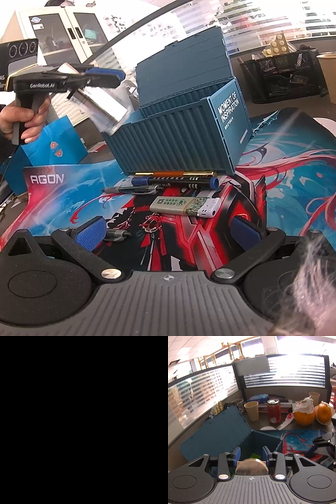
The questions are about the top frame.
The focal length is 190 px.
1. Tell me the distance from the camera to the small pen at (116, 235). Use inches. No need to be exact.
8
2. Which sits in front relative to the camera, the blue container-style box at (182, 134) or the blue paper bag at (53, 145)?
blue container-style box
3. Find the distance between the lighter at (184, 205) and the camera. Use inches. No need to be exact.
8
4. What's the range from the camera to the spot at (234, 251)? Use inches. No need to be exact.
5
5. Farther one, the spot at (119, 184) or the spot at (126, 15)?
spot at (126, 15)
